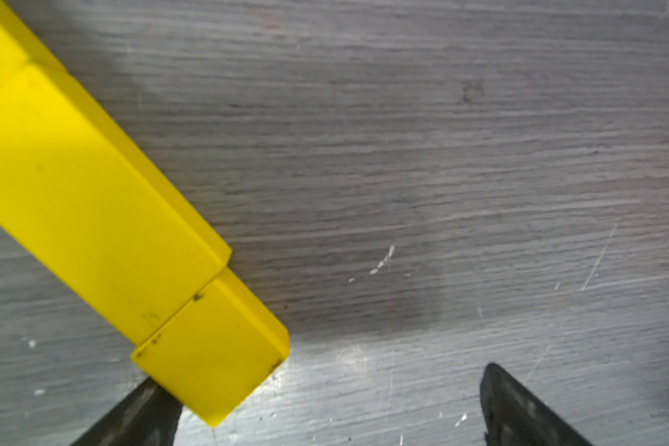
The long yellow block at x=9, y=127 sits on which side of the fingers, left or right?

Looks like left.

